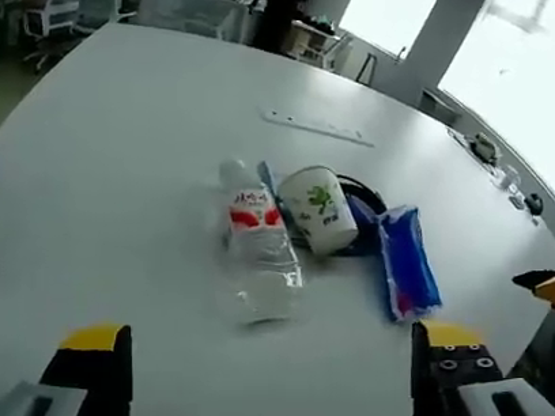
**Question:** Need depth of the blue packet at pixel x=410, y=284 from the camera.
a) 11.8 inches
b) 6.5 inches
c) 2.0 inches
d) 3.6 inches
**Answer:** a)

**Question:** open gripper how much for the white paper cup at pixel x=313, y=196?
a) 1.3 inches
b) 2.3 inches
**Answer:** b)

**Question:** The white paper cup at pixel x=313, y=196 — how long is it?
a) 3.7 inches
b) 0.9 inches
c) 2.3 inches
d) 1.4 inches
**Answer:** a)

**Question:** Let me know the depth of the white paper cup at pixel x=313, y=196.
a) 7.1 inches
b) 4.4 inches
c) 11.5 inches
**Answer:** c)

